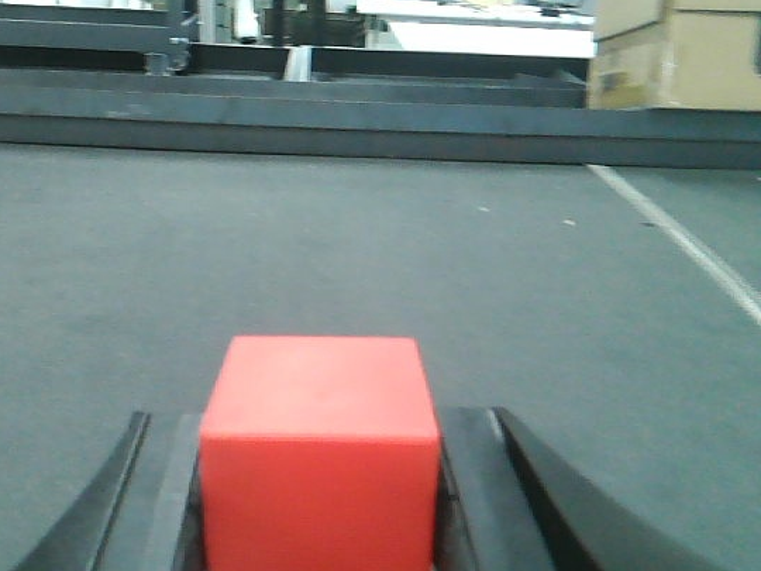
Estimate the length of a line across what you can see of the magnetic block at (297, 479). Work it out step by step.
Real size ≈ 3.3 cm
Opposite edges: (199, 478), (439, 482)
Size in the image = sqrt((439 - 199)^2 + (482 - 478)^2) = 240 px
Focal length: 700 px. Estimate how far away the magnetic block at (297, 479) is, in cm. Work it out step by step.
Depth = focal length * real size / size in the image = 700 * 3.3 / 240 = 9.6 cm
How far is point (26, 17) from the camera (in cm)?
171.7
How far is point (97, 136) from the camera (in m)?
0.970
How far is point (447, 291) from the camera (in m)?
0.643
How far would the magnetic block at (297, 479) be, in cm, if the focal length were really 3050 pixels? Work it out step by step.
Depth = focal length * real size / size in the image = 3050 * 3.3 / 240 = 41.9 cm
